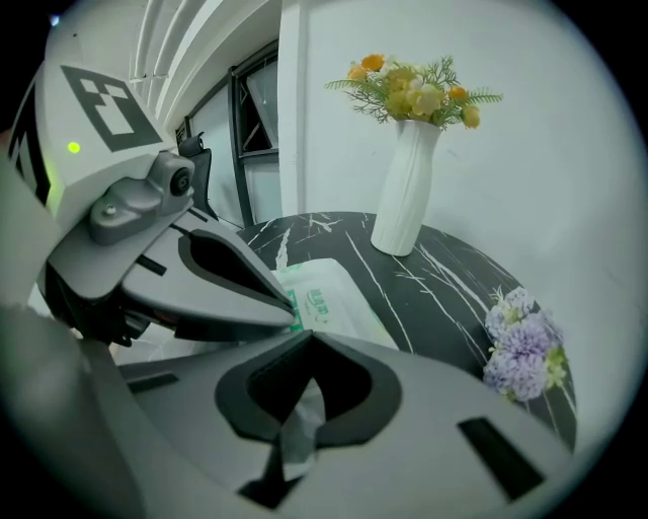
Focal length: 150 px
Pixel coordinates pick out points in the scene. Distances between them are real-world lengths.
Quick check: how far is point [431, 189] from point [262, 349]? A rough figure will do. Somewhere around 56 centimeters.
From this vantage point, how far off is point [389, 292]? A rough figure will do. Approximately 21 centimeters.
Straight-line distance, point [191, 175] to point [389, 292]? A rough figure will do. About 25 centimeters, straight-line.
What's the camera depth reading for point [181, 290]? A rough figure will do. The depth is 6 centimeters.
Along the viewing direction, how far away is point [262, 349]? A rough figure will do. I'd say 8 centimeters.
How far does point [191, 175] lie from the point of view of this shot? A rough figure will do. Roughly 7 centimeters from the viewpoint.
